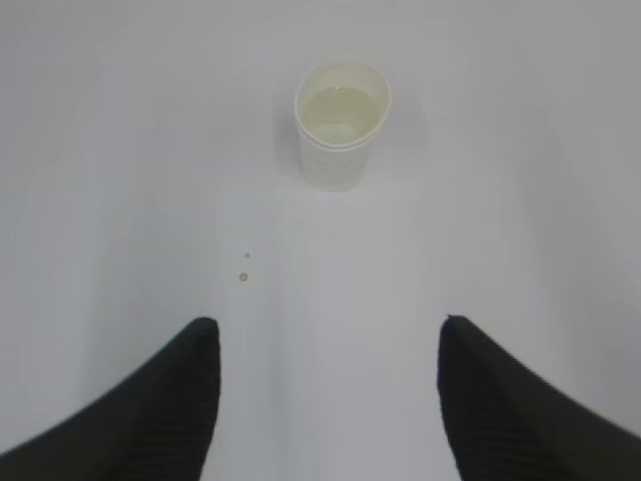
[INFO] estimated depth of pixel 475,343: 3.9 inches.
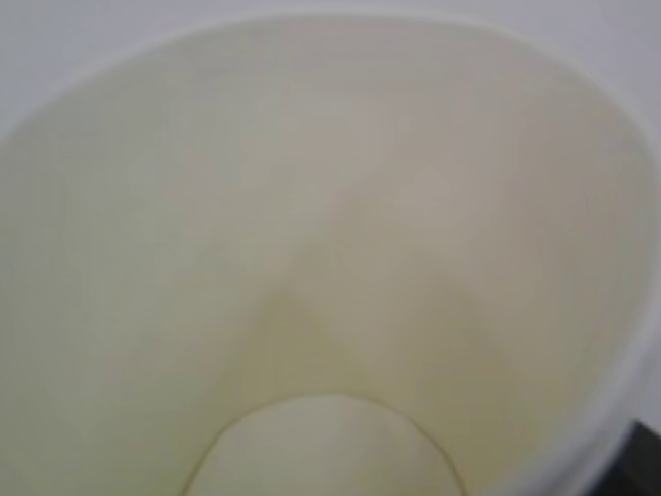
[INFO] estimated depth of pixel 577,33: 11.0 inches.
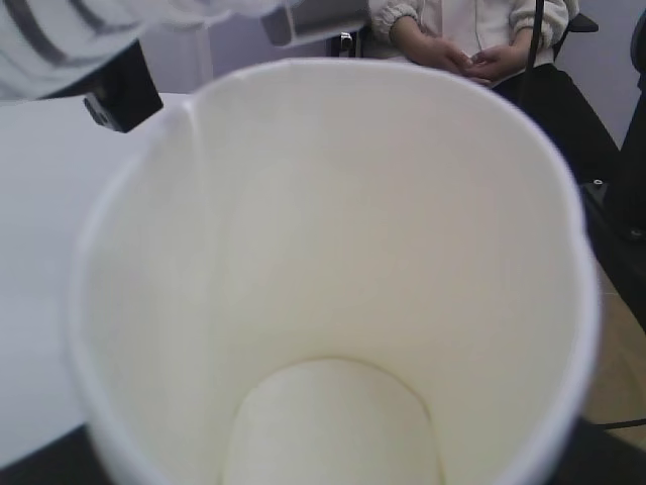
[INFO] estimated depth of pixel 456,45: 50.2 inches.
